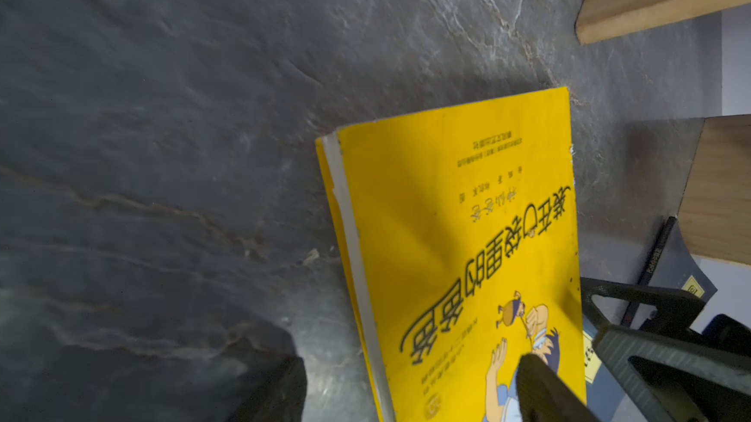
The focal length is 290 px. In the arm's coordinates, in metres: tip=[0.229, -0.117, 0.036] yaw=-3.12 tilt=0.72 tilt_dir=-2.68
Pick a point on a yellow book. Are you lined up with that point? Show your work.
Yellow book: at (450, 190)
Spot straight below the gripper: (391, 366)
Offset right in the image ≈ 0.028 m
Offset up in the image ≈ 0.053 m
Image right, in the arm's axes = (cos(yaw), sin(yaw)) = (cos(-3.12), sin(-3.12)) = (-1.000, -0.022)
Image up, in the arm's axes = (-sin(yaw), cos(yaw)) = (0.022, -1.000)
Move = offset right × image right + offset up × image up = 0.028 × (-1.000, -0.022) + 0.053 × (0.022, -1.000) = (-0.027, -0.054) m
New position = tip + move = (0.229, -0.117) + (-0.027, -0.054) = (0.202, -0.171) m
Distance to move = √((-0.027)² + (-0.054)²) = 0.060 m
Lined up (within 0.02 m)? 0.060 ≥ 0.02, so no
